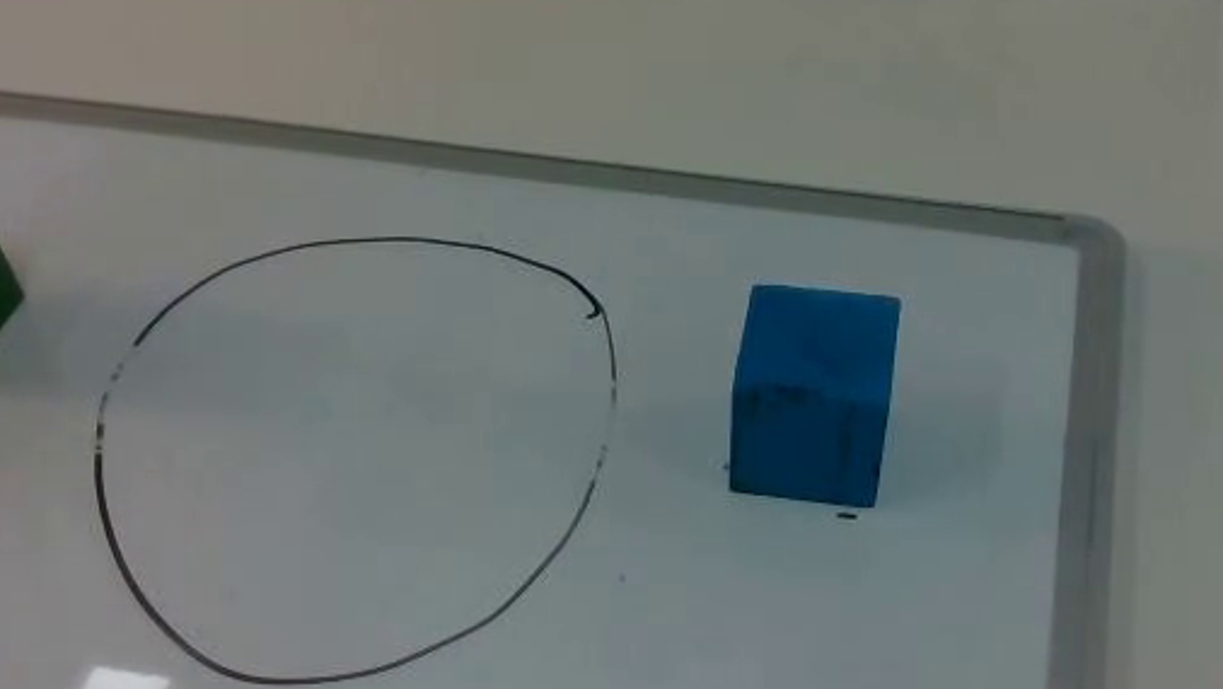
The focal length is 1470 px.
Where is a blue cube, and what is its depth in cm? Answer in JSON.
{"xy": [815, 395], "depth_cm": 44.7}
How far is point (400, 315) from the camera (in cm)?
54.7
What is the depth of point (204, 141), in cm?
61.8
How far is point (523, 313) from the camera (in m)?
0.547
